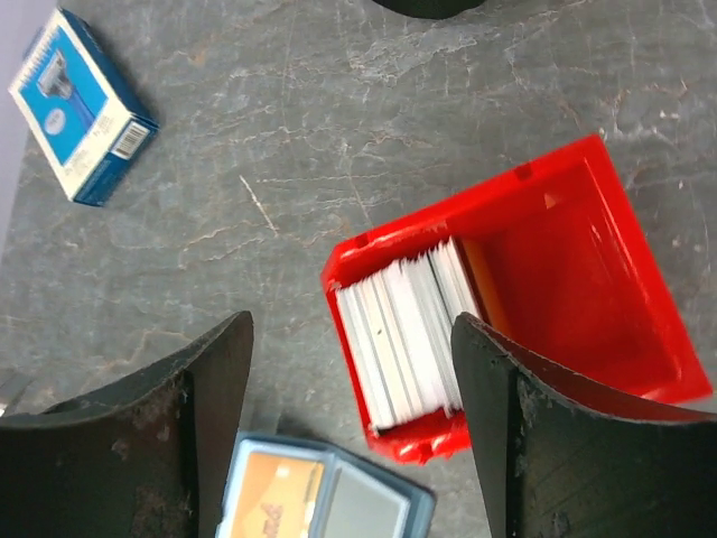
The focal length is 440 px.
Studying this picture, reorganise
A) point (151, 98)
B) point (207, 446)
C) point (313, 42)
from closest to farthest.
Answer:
point (207, 446), point (313, 42), point (151, 98)

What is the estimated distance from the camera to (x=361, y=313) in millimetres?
263

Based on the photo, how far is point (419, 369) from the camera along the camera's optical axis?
244mm

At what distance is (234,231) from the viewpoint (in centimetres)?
38.0

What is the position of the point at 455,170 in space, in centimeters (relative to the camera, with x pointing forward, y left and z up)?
(30.1, -6.8, 6.8)

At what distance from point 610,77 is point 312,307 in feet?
0.823

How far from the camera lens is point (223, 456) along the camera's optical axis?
0.117 m

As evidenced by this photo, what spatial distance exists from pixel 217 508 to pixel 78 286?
44.2cm

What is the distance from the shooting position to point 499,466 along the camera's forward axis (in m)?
0.103

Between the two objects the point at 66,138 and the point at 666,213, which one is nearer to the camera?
the point at 666,213

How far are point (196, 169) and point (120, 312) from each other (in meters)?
0.164

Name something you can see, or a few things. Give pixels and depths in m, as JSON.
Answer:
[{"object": "red bin", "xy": [583, 303], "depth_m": 0.261}, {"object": "cards", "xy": [409, 336], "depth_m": 0.249}, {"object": "holder", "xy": [319, 498], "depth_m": 0.312}]

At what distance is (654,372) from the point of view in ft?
0.623

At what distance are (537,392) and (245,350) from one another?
0.092 meters

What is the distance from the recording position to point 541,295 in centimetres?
27.1

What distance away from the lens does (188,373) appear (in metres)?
0.095

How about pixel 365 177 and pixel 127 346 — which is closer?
pixel 365 177

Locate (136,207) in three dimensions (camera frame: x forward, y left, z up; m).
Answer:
(0.436, 0.221, 0.063)
